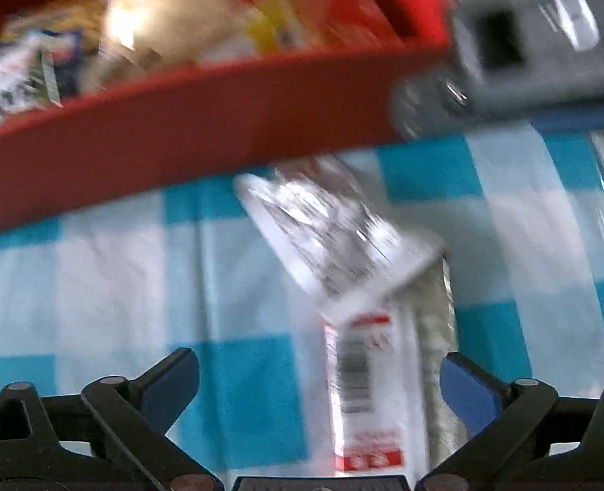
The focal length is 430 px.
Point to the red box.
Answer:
(150,146)

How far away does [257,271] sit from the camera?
0.193 metres

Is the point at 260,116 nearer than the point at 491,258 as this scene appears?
Yes

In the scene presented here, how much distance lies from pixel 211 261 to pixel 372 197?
84 millimetres

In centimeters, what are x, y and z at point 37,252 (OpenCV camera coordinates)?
(-13.5, 0.3, 19.0)

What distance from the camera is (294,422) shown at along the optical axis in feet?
0.554

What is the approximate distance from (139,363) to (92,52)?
16.7 centimetres

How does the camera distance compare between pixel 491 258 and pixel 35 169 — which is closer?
pixel 35 169

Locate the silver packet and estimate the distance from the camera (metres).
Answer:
(333,227), 0.180 metres

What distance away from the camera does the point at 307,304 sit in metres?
0.189

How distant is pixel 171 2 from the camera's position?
0.543 ft

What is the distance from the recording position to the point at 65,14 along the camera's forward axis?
0.691 ft

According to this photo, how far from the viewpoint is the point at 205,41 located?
186mm

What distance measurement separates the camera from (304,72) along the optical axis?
16.1 centimetres

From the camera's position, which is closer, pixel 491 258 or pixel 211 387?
pixel 211 387

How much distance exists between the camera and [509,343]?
0.608 feet

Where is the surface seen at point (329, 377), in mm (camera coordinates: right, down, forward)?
(11, 55, 173)

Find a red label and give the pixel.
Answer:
(375, 389)

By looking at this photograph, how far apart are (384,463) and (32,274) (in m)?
0.187

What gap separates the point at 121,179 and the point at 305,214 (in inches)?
3.51
